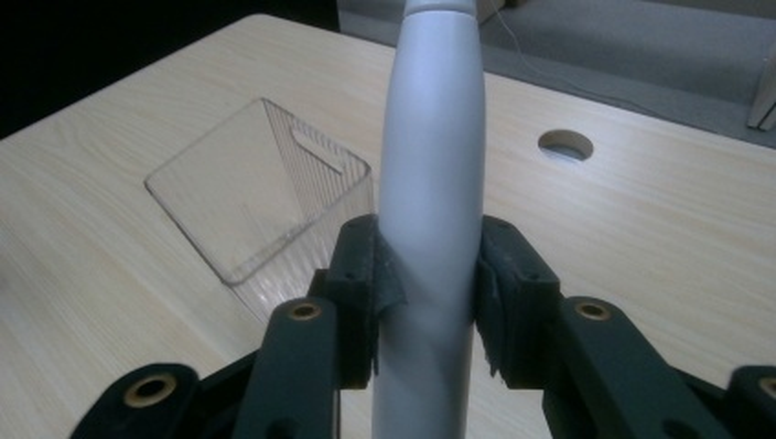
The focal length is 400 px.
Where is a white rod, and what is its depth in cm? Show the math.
Pixel: (432, 171)
Edge pixels: (378, 217), (481, 222)
Size in the image = sqrt((481 - 378)**2 + (222 - 217)**2) = 103 px
Real size ~ 2.4 cm
Distance = focal length * real size / size in the image = 400 * 2.4 / 103 = 9.3 cm
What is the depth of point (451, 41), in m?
0.09
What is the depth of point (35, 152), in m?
0.44
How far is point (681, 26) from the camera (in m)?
1.63
